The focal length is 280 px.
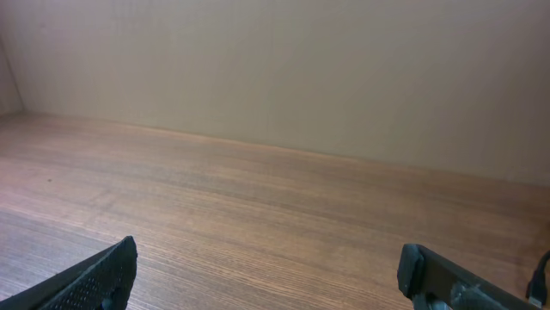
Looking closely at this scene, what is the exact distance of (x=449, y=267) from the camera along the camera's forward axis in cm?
7.4

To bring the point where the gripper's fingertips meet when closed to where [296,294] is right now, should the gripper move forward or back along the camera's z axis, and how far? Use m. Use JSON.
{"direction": "forward", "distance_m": 0.205}

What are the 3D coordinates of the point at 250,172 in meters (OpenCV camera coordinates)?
(-0.042, 0.036, 0.543)

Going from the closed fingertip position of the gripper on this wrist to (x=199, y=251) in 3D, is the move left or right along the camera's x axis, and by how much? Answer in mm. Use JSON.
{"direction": "left", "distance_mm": 92}

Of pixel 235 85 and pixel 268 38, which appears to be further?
pixel 235 85

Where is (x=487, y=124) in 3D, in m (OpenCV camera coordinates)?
(0.405, -0.056, 0.519)

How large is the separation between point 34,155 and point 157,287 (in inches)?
19.29

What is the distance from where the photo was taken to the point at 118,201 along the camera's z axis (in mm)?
445

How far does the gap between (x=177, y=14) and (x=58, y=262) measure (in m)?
0.525

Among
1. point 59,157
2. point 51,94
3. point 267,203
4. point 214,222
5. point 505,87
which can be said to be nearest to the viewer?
point 214,222

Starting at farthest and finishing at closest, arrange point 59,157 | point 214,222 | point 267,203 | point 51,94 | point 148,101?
point 51,94 → point 148,101 → point 59,157 → point 267,203 → point 214,222

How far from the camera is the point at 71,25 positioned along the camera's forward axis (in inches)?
27.90

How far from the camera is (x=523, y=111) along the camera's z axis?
494 millimetres

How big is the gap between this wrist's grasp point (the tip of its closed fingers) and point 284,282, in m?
0.245

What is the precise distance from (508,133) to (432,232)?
0.285 m

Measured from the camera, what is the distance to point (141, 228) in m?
0.389

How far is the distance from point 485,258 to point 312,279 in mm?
231

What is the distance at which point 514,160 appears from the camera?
1.734 ft

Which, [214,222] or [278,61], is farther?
[278,61]

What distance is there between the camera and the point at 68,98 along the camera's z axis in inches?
31.88

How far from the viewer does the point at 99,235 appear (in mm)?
374

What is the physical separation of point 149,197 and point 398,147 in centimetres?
49.3

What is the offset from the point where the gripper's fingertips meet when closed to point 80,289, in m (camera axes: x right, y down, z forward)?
(-0.046, -0.002, -0.028)

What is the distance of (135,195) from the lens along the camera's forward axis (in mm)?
464

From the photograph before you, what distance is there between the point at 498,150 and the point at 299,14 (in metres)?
0.465

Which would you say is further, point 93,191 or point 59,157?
point 59,157

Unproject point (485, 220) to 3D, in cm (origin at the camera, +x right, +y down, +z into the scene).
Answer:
(33.0, 10.2, 42.7)
